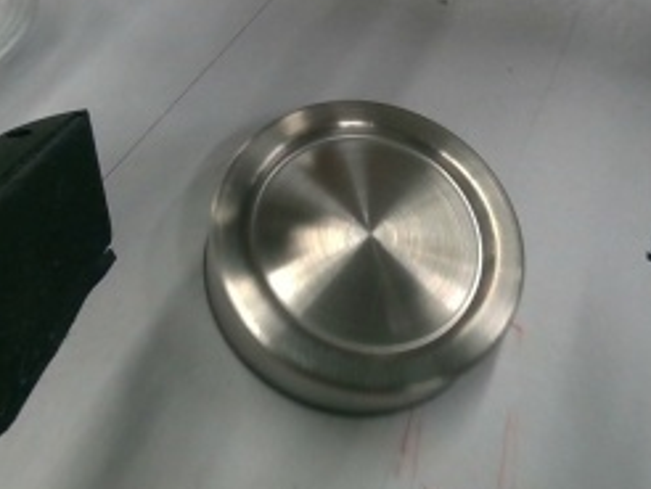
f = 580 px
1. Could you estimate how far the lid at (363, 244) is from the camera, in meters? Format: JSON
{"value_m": 0.129}
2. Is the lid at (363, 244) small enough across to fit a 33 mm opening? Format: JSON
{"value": false}
